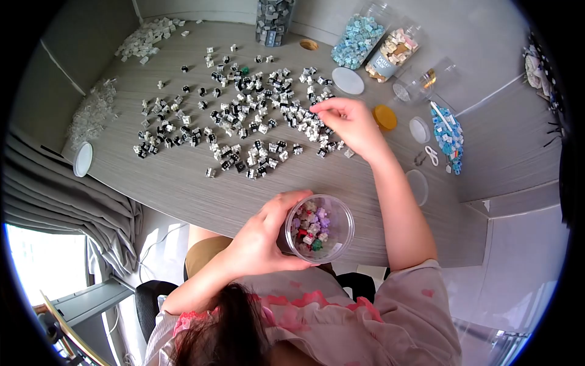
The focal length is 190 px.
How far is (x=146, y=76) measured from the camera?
11.60 inches

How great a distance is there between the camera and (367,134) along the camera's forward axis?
25.1 centimetres

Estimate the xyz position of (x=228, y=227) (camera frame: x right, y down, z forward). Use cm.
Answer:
(-9.4, 7.2, 27.8)

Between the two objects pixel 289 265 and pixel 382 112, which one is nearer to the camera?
pixel 289 265

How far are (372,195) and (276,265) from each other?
22.2cm

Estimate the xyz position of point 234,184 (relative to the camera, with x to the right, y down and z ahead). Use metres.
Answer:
(-0.088, 0.004, 0.292)

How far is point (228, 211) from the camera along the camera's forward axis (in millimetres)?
284

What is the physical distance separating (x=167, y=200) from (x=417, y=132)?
57.6cm

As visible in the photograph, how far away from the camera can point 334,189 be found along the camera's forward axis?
32.3 centimetres

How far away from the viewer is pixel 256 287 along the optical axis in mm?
301

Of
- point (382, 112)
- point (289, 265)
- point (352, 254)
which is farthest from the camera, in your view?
point (382, 112)

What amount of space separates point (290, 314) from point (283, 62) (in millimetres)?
474

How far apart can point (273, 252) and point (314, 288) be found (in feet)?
0.527

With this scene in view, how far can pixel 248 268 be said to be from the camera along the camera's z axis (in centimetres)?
22.6

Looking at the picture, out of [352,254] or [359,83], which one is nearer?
[352,254]

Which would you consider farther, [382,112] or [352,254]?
[382,112]

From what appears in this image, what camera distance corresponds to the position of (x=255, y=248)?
221 mm

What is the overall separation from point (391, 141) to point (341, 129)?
188 millimetres

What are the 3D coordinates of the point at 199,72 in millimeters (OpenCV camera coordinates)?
(-194, -234, 321)

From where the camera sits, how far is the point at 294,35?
37.0 centimetres

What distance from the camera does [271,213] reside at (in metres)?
0.225

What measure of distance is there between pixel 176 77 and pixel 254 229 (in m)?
0.363

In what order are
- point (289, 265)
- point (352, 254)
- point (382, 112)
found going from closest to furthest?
point (289, 265) → point (352, 254) → point (382, 112)
